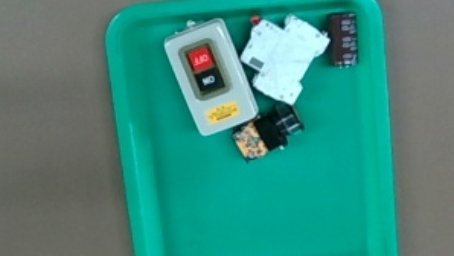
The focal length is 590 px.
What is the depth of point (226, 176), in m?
0.607
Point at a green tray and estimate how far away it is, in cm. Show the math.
Position in the image: (284, 233)
Opposite edges: (124, 169), (390, 142)
Size in the image = √((390 - 124)² + (169 - 142)²) = 267 px
Physical size ≈ 26.0 cm
Distance = focal length · physical size / size in the image = 590 · 26.0 / 267 = 57.5 cm
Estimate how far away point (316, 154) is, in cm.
61.0
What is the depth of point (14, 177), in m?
0.595
